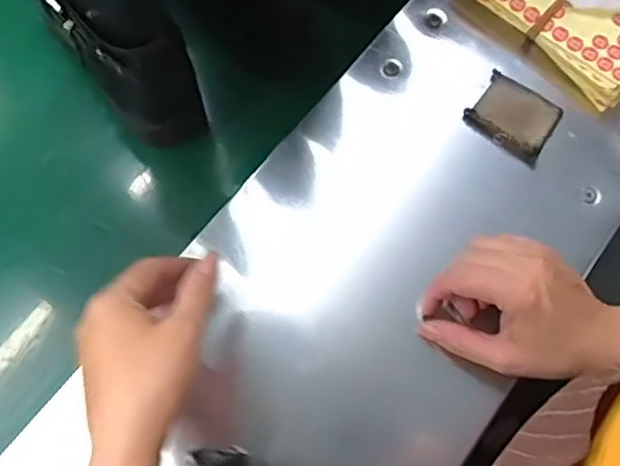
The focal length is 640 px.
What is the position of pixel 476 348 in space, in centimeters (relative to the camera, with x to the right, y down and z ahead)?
(11.1, 7.6, 42.0)

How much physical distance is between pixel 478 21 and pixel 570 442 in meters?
0.384

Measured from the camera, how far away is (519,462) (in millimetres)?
307

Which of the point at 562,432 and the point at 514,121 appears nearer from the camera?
the point at 562,432

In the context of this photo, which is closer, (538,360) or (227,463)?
(227,463)

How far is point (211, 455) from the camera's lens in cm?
35.9

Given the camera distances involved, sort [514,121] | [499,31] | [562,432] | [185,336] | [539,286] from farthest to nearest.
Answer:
[499,31] → [514,121] → [539,286] → [185,336] → [562,432]

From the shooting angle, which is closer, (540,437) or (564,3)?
(540,437)

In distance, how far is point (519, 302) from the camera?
1.303 ft

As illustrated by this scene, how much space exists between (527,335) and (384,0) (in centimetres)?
30.1

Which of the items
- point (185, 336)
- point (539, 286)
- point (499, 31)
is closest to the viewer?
point (185, 336)

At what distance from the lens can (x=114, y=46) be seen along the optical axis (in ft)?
1.394

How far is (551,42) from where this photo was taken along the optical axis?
0.507 meters

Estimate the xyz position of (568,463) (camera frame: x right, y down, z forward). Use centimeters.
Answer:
(11.4, 10.2, 27.8)

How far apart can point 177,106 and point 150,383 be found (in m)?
0.243

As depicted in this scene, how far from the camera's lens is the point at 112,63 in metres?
0.442

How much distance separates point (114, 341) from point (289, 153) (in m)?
0.433

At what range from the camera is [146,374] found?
0.322m

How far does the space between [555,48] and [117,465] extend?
1.434 ft

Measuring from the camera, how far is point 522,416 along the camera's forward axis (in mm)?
492

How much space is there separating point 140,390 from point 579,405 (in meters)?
0.211

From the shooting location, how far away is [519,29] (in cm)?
52.6

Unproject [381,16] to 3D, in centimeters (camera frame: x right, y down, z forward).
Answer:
(6.1, -18.4, 54.0)
